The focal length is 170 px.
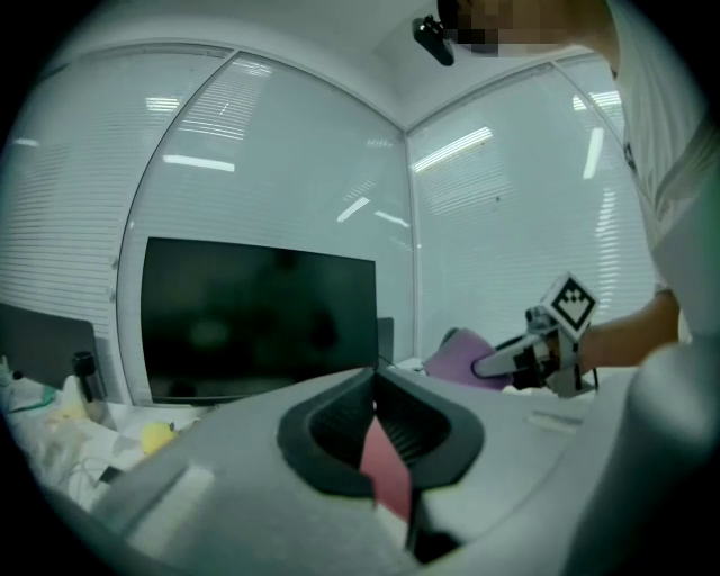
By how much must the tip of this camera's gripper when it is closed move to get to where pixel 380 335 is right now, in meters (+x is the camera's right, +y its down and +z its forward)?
(0.060, 0.176, 0.665)

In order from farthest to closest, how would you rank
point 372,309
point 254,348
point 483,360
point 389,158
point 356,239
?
1. point 389,158
2. point 356,239
3. point 372,309
4. point 254,348
5. point 483,360

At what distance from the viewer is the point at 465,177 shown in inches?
30.06

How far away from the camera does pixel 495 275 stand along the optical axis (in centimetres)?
67.7

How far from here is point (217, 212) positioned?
0.423 meters

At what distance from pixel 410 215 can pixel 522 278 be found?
71.7cm

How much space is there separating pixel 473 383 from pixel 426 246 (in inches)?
34.30

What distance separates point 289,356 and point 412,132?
160.0 centimetres

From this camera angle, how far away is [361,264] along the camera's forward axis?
1.808 ft

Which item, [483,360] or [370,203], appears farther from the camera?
[370,203]

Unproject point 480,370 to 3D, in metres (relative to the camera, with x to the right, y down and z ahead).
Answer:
(0.165, 0.121, 0.204)

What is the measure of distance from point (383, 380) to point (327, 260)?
0.431 meters

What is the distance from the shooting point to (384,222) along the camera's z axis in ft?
2.842

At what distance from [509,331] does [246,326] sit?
965mm

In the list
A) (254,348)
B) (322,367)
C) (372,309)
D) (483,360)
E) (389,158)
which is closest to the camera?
(483,360)

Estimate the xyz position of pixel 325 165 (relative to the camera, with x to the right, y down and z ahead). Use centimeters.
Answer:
(-18.3, -54.6, 66.1)

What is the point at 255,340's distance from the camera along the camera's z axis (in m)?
0.358

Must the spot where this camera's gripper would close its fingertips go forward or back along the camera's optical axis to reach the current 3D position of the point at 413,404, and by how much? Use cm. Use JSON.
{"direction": "back", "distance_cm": 4.2}

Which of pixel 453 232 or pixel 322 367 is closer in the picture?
pixel 322 367

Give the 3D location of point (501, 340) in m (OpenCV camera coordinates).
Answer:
(0.617, 0.246, 0.640)

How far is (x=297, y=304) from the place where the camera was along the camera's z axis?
1.395 ft

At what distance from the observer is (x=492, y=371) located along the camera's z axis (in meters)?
0.189

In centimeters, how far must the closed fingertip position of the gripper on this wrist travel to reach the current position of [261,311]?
37.1

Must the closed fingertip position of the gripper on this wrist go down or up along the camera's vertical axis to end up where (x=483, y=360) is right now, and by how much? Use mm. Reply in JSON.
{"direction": "down", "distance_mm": 53}

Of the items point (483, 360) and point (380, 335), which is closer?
point (483, 360)

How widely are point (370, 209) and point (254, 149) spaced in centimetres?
58.0

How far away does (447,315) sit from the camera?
85.8cm
